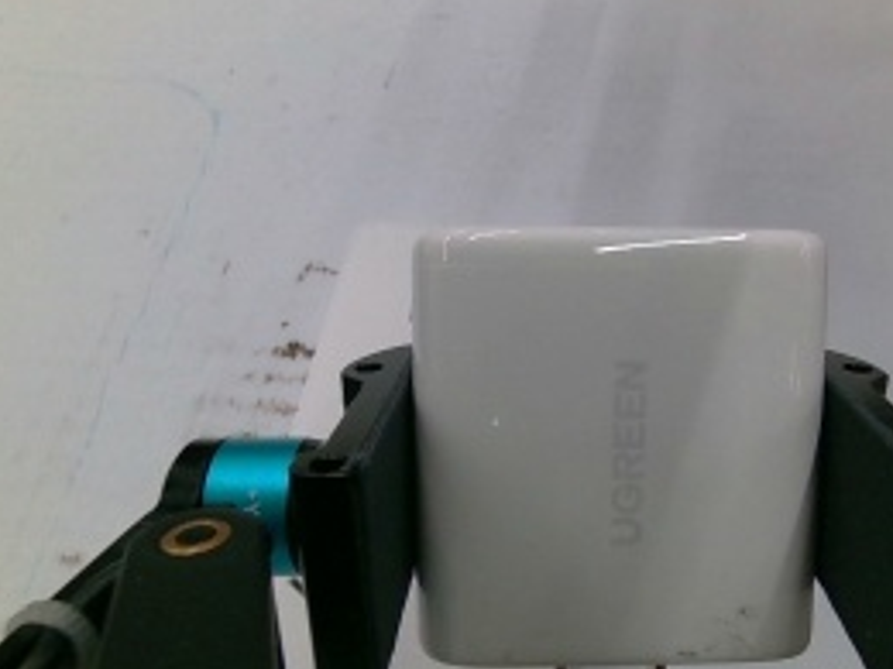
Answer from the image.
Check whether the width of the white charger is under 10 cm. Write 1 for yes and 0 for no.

1

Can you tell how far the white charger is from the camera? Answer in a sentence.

The white charger sits about 9 cm away.

